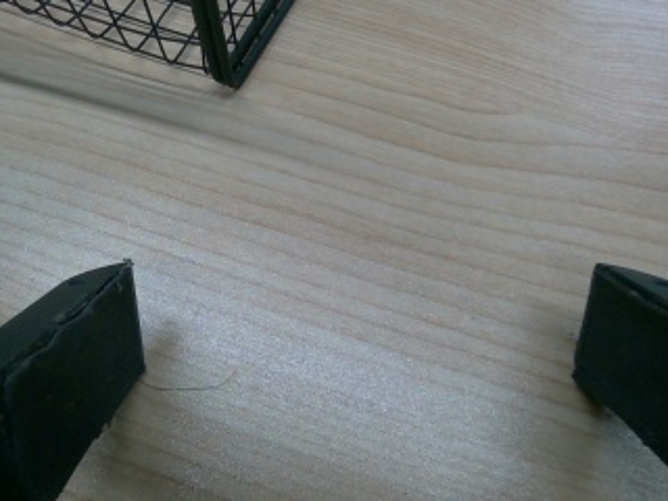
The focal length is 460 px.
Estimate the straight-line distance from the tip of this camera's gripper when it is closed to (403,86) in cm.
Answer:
6.0

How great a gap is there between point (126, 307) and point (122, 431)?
0.102 feet

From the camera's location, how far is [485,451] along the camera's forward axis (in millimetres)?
89

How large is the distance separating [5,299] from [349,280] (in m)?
0.079

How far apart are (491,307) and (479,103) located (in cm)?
6.2

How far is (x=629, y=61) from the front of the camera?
14.0cm

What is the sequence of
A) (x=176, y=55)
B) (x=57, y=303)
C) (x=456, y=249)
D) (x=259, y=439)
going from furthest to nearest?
(x=176, y=55) > (x=456, y=249) > (x=259, y=439) > (x=57, y=303)

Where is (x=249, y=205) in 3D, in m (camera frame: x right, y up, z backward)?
(-0.021, 0.011, -0.113)

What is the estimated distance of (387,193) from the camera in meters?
0.116

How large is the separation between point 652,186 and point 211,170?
0.114 metres

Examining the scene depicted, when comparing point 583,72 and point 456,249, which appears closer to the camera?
point 456,249

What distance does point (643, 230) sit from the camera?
0.371 ft

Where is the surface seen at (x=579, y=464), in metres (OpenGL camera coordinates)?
(0.047, -0.041, -0.089)

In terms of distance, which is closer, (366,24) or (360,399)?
(360,399)

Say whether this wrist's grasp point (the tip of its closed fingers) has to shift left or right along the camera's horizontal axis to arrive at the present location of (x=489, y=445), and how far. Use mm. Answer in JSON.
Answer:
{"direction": "right", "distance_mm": 26}

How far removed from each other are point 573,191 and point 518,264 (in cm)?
2.7

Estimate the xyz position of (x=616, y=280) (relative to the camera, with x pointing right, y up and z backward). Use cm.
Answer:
(4.6, -0.5, -7.5)

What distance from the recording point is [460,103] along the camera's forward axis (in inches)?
5.13

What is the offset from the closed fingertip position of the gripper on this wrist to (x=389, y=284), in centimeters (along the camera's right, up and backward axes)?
(0.8, -0.1, 0.8)

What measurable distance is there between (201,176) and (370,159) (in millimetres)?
44

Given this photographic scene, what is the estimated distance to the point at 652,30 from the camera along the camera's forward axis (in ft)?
0.481

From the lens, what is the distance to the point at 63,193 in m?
0.114

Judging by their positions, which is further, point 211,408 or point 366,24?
point 366,24

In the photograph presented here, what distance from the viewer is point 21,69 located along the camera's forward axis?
13.3cm

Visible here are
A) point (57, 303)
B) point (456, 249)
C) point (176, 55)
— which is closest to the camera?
point (57, 303)

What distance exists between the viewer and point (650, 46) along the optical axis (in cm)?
14.3

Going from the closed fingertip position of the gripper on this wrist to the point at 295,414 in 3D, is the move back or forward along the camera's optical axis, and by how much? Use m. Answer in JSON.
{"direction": "back", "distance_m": 0.021}
